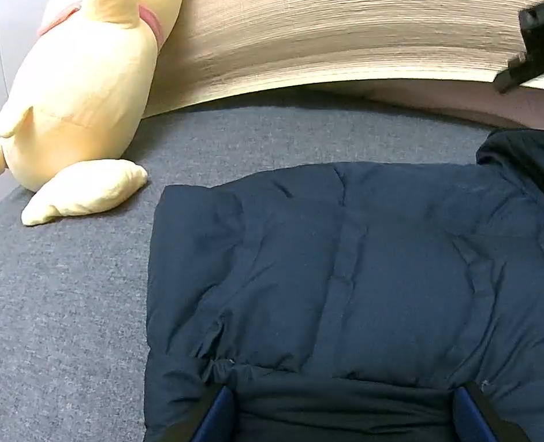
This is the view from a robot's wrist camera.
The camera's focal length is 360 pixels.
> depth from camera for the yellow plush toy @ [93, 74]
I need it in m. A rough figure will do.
0.26
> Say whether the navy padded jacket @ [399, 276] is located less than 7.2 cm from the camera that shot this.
No
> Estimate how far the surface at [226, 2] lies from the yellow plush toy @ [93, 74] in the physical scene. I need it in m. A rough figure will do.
0.19
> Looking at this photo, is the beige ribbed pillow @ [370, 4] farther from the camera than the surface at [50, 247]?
Yes
